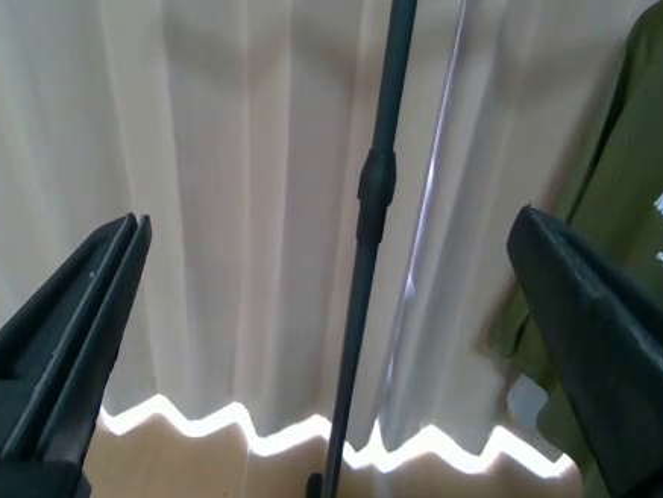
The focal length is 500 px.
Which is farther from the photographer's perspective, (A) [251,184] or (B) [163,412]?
(B) [163,412]

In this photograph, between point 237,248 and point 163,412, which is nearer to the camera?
point 237,248

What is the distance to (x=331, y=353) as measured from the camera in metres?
0.96

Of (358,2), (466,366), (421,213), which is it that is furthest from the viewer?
(466,366)

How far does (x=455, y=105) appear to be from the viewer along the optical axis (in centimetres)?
66.5

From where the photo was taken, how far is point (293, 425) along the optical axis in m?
1.10

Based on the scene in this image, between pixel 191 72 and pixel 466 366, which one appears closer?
pixel 191 72

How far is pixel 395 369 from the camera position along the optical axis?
0.93 metres

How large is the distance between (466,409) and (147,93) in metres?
0.86

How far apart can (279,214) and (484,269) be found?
345 millimetres

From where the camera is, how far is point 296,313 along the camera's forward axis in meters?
0.89

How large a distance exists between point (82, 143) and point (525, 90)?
0.63 m

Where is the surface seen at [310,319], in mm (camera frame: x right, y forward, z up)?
(-41, 903, -129)

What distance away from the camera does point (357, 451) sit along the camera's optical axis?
1.07 meters

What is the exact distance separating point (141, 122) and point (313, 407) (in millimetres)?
683

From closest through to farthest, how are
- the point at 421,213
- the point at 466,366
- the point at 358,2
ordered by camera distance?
the point at 358,2 < the point at 421,213 < the point at 466,366

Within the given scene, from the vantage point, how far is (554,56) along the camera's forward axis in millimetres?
628

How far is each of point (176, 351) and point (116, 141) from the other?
1.513ft

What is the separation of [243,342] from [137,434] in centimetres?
41.8

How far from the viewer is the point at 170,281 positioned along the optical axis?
0.88 meters

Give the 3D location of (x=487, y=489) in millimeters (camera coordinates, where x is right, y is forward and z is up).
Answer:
(329, 1063, -511)

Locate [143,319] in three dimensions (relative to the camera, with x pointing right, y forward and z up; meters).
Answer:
(-0.372, 0.942, -0.139)

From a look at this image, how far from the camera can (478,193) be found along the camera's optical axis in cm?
74.3
